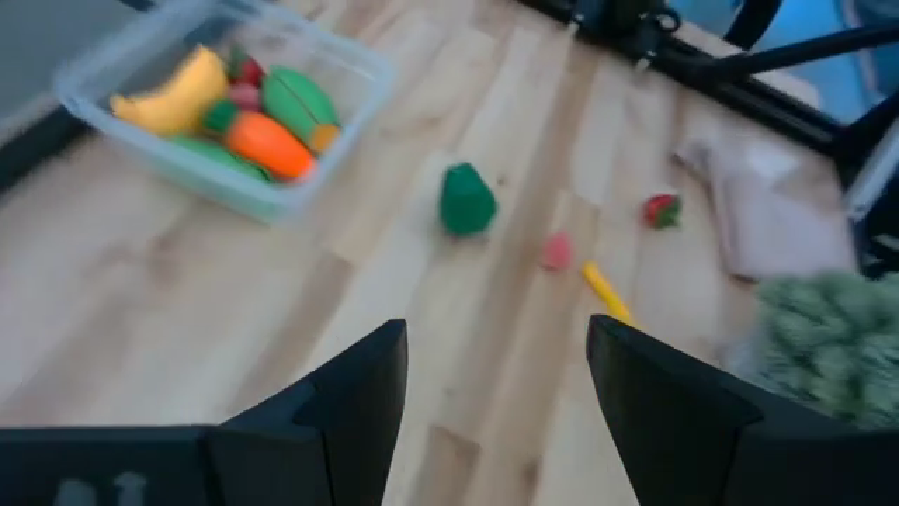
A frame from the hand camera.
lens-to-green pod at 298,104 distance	35.1 cm
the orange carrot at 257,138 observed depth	33.8 cm
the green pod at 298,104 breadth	4.2 cm
